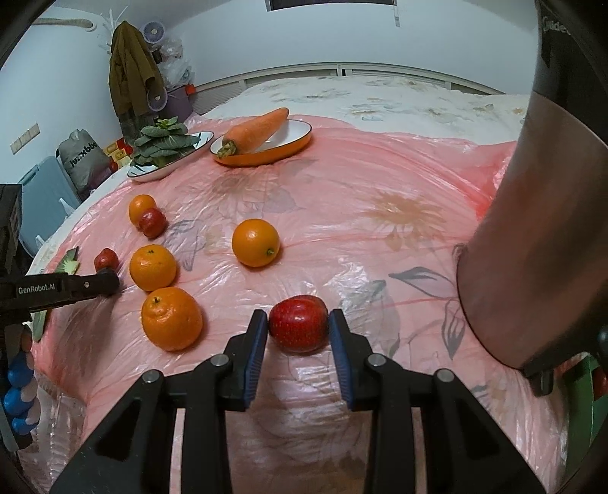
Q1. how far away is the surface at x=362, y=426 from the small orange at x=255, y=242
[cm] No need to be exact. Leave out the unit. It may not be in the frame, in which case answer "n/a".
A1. 14

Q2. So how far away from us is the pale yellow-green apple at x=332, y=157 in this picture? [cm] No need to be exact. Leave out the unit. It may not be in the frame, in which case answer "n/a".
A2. n/a

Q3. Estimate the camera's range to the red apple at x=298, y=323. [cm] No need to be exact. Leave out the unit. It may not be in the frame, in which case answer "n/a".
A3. 11

